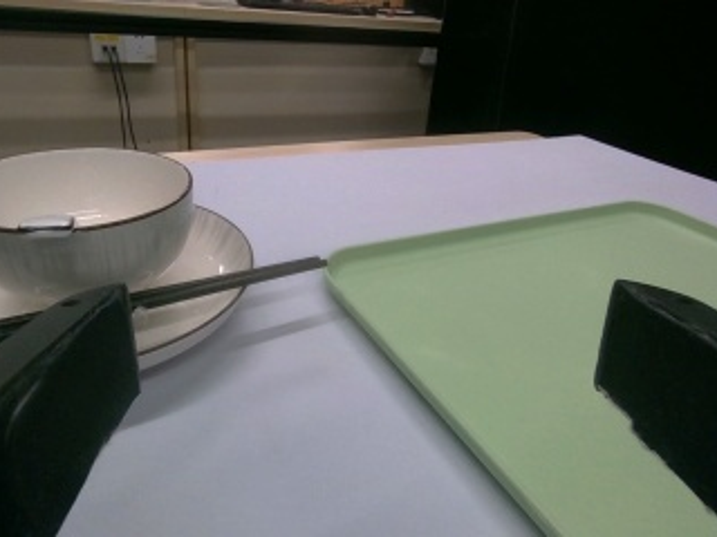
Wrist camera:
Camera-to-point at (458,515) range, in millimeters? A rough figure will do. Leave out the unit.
191
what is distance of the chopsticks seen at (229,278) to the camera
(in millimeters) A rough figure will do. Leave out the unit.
245
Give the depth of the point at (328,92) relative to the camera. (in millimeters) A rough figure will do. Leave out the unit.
1819
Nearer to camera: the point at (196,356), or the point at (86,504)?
point at (86,504)
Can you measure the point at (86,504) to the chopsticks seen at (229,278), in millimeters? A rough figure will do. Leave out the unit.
116
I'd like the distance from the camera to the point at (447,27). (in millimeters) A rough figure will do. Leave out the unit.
1602
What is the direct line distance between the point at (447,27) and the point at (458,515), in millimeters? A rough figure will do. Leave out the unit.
1680
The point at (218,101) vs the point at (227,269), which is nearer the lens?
point at (227,269)
